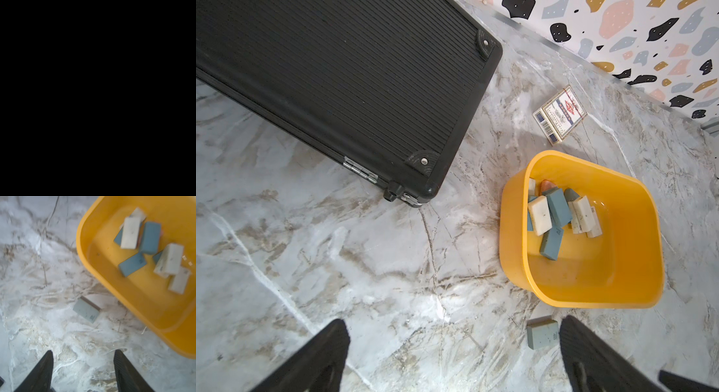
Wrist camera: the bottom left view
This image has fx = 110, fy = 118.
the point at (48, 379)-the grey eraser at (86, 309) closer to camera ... point at (48, 379)
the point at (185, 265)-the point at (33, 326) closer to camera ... point at (33, 326)
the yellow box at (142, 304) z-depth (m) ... 0.216
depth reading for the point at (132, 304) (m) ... 0.213
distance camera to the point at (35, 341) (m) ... 0.192
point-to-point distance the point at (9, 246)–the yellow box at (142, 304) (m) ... 0.267
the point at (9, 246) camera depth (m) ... 0.186
